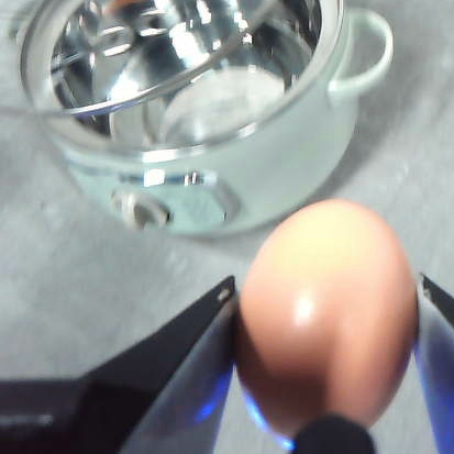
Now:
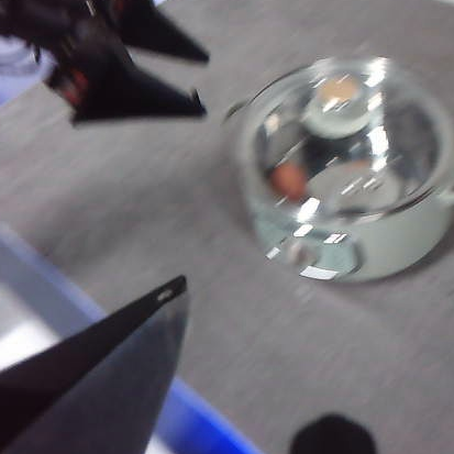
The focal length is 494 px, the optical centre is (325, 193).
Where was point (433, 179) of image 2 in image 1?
[314, 64]
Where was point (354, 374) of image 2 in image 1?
hidden
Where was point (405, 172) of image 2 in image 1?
[288, 68]
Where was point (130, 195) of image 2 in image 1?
out of view
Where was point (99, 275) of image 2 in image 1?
out of view
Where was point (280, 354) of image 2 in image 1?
hidden
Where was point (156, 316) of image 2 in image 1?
on the gripper
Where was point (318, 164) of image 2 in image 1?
[171, 79]
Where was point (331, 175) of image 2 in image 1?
[192, 91]
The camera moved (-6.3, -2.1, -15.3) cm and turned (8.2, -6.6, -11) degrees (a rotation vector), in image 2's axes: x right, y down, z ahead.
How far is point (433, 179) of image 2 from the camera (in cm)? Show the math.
Match in image 1: (314, 64)
Lens distortion: small
Corrected for the turn = (314, 64) rotated by (-8.2, 6.6, 11) degrees = (388, 142)
Disparity in x = 388 − 433 = -45 px
Pixels from centre = 388 − 325 = 63 px
Depth = (focal length × move right − pixels from centre × move ahead) / disparity = (494 × (-6.3) − 63 × (-15.3)) / (-45) = (-3112.2 − (-963.9)) / (-45) = -2148.3 / (-45) = 47.7 cm
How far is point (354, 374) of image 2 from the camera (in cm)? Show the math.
Match in image 1: hidden, so can't triangulate
Depth by eye ≈ 50.1 cm
